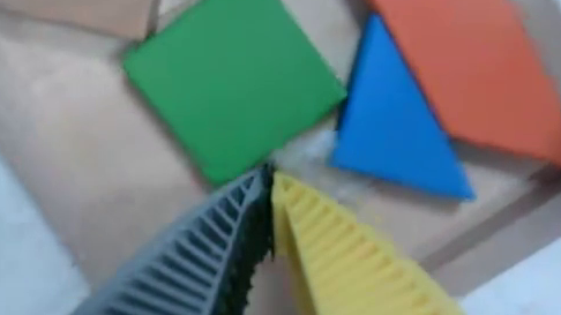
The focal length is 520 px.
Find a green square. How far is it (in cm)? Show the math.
Position in the image: (233, 72)
Edge pixels: (184, 12), (282, 146)
Size in the image = sqrt((282 - 184)^2 + (146 - 12)^2) = 166 px
Actual size: about 3.6 cm
Distance from the camera = focal length * actual size / size in the image = 520 * 3.6 / 166 = 11.3 cm
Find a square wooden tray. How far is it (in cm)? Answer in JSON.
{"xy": [550, 46], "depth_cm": 11.6}
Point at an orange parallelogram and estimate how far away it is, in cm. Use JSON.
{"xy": [463, 53], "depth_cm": 11.4}
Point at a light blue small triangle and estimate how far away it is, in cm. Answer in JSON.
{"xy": [394, 118], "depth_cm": 11.5}
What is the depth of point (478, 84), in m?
0.115
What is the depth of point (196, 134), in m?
0.116
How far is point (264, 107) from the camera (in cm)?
11.5
